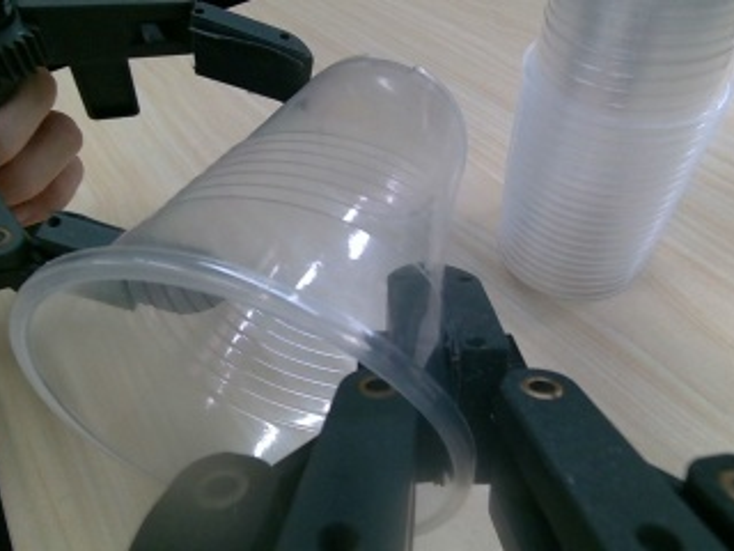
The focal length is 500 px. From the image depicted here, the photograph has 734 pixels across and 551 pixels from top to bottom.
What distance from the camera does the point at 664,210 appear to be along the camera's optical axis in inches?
7.41

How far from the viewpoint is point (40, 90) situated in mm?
164

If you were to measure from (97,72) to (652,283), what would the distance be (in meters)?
0.237

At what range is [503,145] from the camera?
11.70 inches

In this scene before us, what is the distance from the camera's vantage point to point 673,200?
188 mm

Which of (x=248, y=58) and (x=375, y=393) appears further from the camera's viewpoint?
(x=248, y=58)

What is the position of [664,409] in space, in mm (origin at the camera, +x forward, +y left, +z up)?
(187, -115, -52)

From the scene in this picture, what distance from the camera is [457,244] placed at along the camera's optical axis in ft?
0.824

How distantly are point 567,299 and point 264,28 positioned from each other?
0.545 feet

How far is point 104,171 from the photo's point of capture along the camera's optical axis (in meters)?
0.318

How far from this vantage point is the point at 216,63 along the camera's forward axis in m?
0.166

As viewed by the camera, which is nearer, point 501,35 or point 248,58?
point 248,58

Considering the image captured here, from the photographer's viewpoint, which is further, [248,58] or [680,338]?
[680,338]

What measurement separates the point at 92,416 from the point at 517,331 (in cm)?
16.3

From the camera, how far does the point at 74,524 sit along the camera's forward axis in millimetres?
183

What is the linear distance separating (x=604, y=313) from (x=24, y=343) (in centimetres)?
20.9

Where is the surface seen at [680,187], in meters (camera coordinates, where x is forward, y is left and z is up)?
(0.182, -0.118, 0.033)

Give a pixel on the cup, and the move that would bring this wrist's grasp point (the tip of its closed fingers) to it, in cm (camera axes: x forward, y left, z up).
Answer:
(278, 299), offset (-4.0, 2.5, 0.3)
